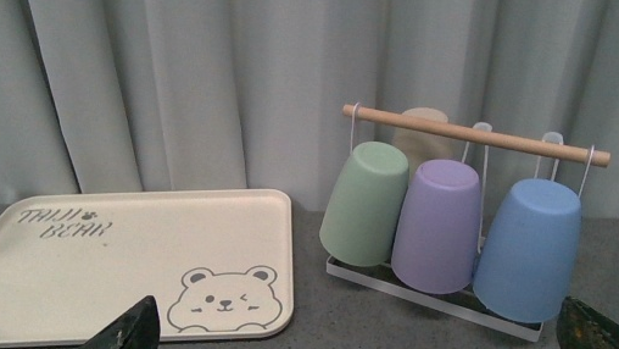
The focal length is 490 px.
Along the gripper's pointing direction, the cup rack at 461,304 lies ahead of the fingertips by 0.29m.
Relative to the gripper, the cup rack at 461,304 is on the right.
